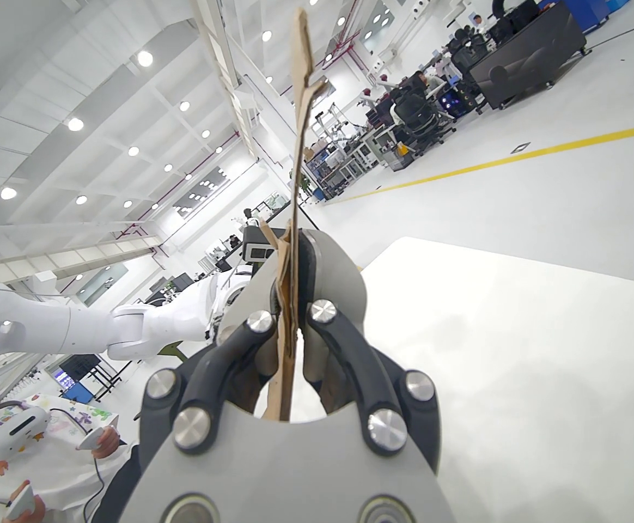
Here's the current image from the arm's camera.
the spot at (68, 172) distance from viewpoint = 3.8 m.
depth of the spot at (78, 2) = 2.1 m.
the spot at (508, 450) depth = 0.2 m.
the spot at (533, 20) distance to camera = 1.8 m.
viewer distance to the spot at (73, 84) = 2.9 m.
